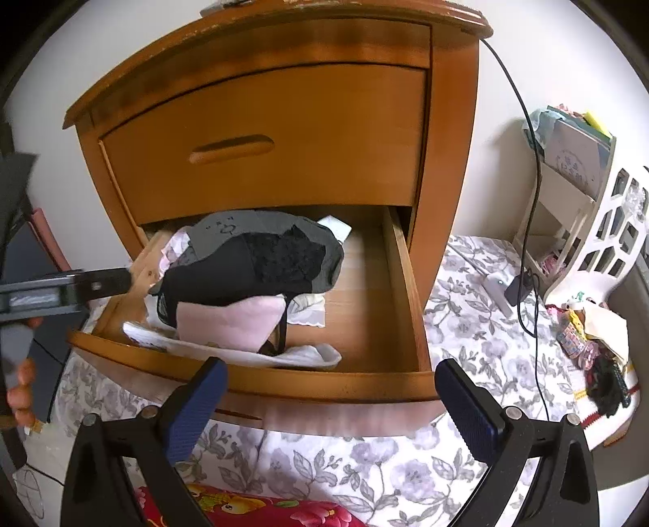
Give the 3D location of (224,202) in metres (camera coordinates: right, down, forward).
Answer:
(-0.119, -0.095, 0.257)

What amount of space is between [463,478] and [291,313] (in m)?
0.365

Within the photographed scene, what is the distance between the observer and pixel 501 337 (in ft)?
1.361

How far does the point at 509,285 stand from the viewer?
469mm

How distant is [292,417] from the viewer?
0.163m

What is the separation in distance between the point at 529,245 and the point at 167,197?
37.17 inches

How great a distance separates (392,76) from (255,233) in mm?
190

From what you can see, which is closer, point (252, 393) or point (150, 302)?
point (252, 393)

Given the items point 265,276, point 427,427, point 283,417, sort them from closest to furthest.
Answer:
point 283,417 → point 265,276 → point 427,427

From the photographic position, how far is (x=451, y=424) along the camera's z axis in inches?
12.63

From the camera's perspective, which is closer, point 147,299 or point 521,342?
point 147,299

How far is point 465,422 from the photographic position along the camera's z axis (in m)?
0.077

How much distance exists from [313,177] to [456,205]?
153 mm

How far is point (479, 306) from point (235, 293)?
491 millimetres

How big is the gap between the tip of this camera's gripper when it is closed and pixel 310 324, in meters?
0.132

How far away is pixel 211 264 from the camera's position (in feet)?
0.662

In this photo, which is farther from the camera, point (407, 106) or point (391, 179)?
point (391, 179)

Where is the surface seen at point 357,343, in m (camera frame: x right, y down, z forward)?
(0.031, 0.061, 0.257)

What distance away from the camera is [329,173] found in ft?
0.753

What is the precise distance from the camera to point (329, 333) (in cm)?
26.5

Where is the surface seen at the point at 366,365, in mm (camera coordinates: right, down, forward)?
(39, 80, 239)

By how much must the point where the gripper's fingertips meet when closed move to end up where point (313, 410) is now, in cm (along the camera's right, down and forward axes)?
(-1.0, 4.0, 1.1)

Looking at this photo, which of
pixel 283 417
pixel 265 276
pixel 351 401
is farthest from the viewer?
pixel 265 276

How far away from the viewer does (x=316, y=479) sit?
284 mm

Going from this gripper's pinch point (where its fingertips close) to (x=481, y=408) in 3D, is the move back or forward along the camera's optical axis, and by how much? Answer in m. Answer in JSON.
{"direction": "back", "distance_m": 0.059}

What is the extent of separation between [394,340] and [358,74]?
26.2 cm

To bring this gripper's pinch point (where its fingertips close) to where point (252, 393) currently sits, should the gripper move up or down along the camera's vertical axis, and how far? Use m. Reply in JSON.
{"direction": "down", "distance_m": 0.026}
